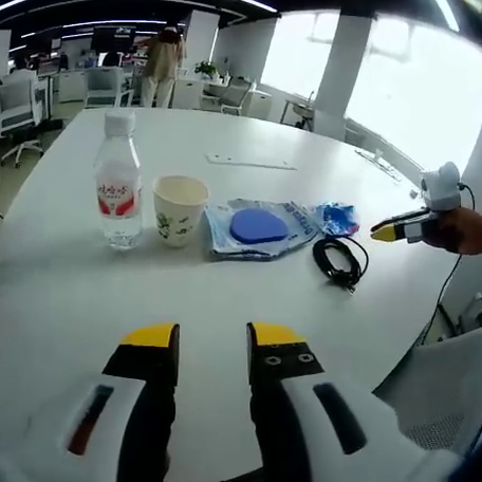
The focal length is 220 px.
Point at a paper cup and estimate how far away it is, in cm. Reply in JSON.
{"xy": [180, 209], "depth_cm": 26.1}
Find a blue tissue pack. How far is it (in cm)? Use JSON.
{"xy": [334, 218], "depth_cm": 44.1}
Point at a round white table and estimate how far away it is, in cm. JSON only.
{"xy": [49, 302], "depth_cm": 19.8}
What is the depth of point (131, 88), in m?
2.283
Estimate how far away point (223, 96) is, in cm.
251.4
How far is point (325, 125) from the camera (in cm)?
144.5
